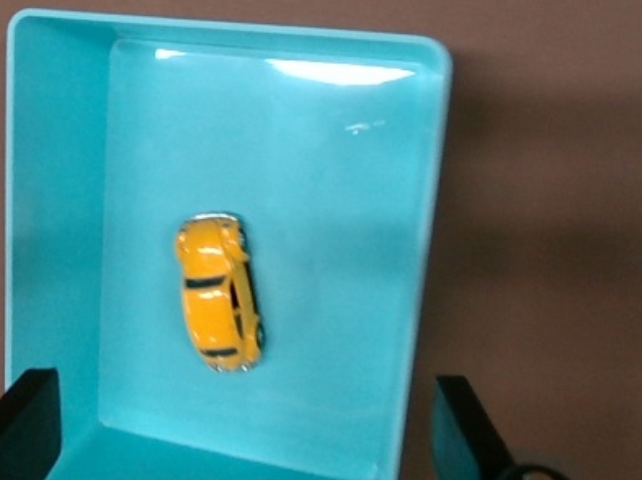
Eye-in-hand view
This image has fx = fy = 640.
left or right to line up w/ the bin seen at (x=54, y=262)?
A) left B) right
A)
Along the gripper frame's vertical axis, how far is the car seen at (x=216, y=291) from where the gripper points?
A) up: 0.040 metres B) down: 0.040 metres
B)
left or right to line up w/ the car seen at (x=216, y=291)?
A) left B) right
A)
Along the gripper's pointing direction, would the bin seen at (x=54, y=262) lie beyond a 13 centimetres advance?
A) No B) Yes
B)
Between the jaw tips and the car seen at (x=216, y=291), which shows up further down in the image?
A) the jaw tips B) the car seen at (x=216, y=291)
A)
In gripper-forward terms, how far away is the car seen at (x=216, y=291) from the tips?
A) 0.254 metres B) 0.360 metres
A)
